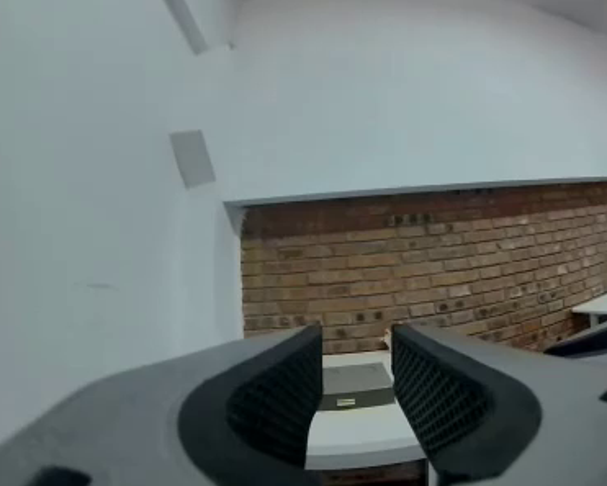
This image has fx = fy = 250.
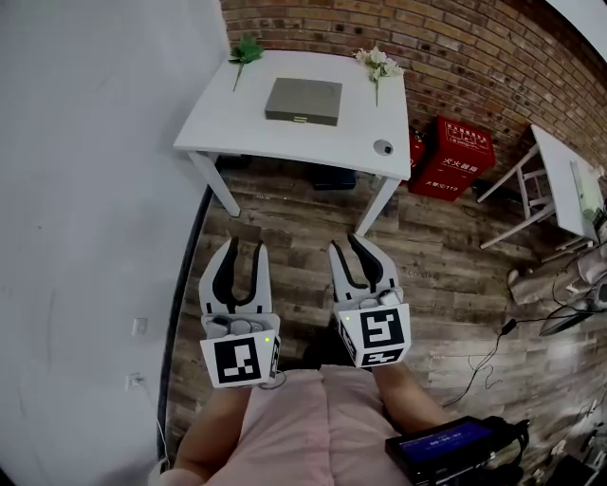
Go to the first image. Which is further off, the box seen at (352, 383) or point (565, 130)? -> point (565, 130)
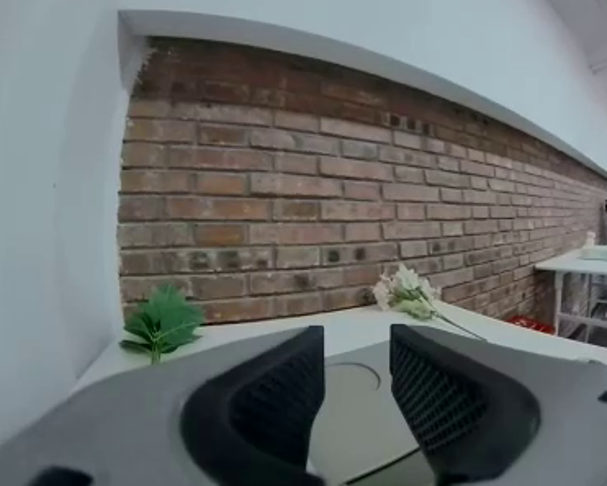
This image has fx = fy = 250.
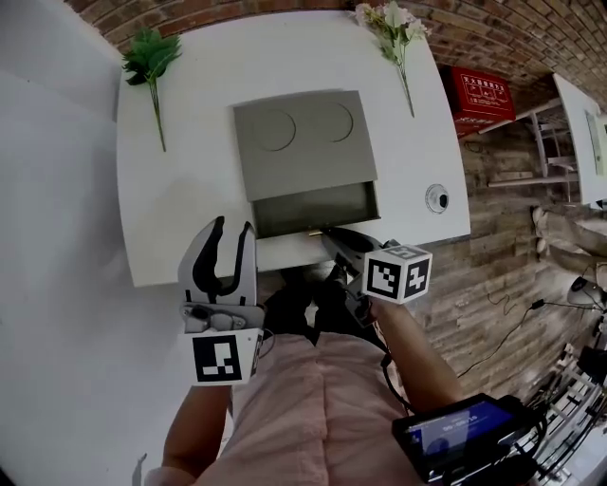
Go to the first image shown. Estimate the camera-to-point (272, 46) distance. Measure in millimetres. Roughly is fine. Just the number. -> 1153
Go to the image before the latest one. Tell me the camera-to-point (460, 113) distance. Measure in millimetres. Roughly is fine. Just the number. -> 751
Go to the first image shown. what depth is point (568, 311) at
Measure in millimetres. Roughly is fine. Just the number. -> 822
